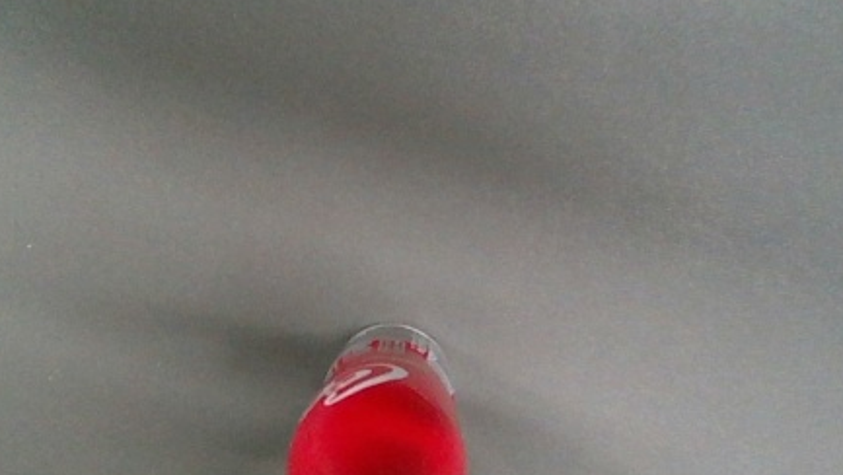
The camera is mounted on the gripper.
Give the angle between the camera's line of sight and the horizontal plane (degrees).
88°
